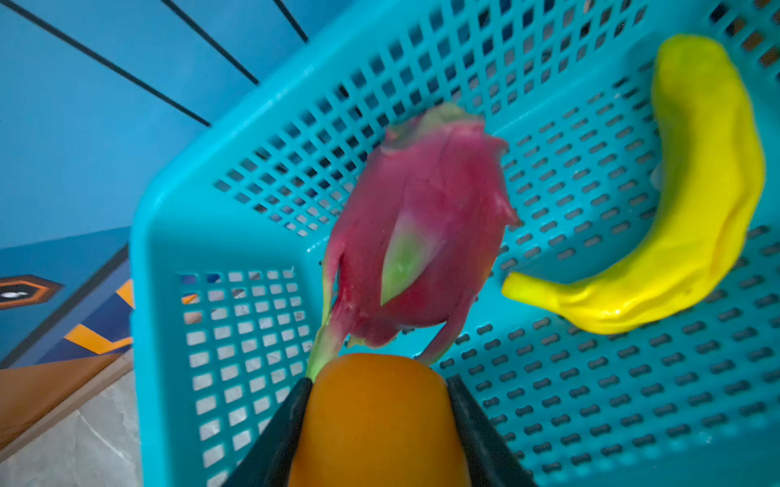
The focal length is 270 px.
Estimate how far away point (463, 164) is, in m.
0.116
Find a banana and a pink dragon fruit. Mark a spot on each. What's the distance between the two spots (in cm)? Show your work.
Banana: pixel (696, 211), depth ~ 12.0 cm
Pink dragon fruit: pixel (421, 219), depth ~ 10.9 cm
Difference across the image ~ 12.2 cm
Depth difference = 12.0 - 10.9 = 1.1 cm
Straight-line distance = sqrt(difference across the image**2 + depth difference**2) = sqrt(12.2**2 + 1.1**2) = 12.2 cm
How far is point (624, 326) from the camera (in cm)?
12.7
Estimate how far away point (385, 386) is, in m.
0.078
